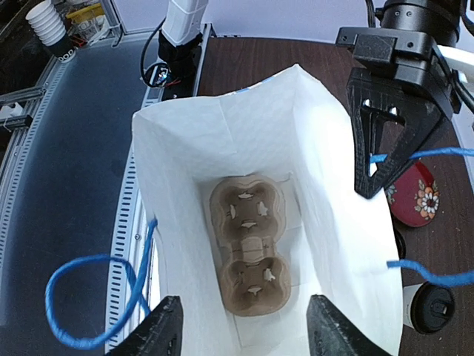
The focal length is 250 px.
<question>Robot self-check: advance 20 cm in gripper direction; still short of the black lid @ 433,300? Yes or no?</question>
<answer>No</answer>
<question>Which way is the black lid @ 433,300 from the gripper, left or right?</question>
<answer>Right</answer>
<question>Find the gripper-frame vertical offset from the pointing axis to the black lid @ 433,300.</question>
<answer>Down 18.8 cm</answer>
